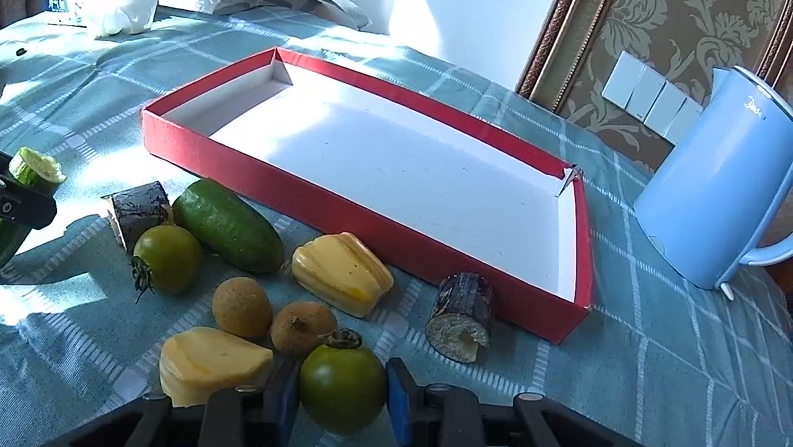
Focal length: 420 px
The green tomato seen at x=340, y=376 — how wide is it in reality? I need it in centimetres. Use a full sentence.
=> Side to side, the width of the green tomato seen at x=340, y=376 is about 2.9 centimeters.
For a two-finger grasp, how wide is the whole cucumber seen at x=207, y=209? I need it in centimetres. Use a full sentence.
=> The estimated width of the whole cucumber seen at x=207, y=209 is 3.0 centimeters.
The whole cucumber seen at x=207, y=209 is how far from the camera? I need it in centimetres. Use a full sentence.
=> As far as I can tell, the whole cucumber seen at x=207, y=209 is 21.0 centimeters from the camera.
